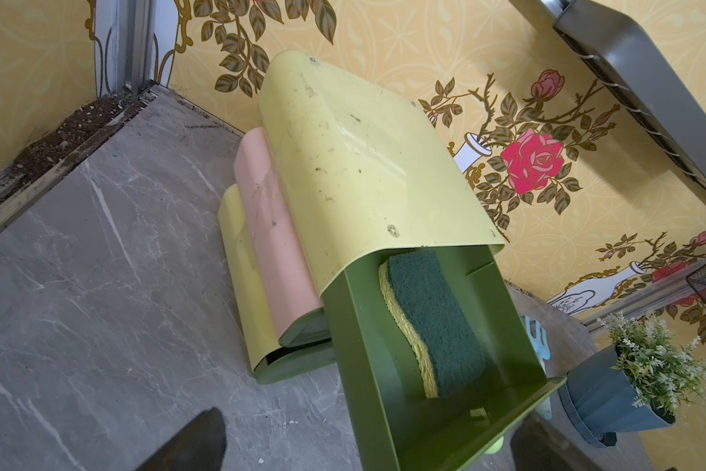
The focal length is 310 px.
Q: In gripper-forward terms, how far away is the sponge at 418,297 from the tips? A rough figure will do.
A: 6 in
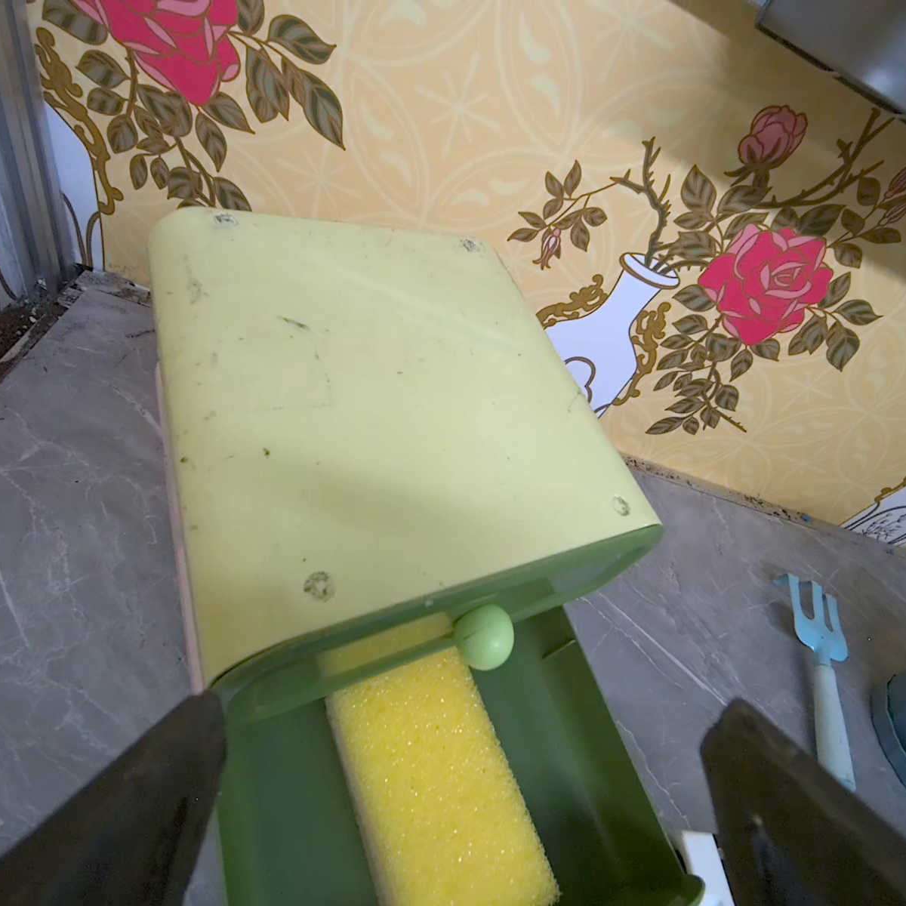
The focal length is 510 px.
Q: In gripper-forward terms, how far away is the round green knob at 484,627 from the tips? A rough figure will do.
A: 3 in
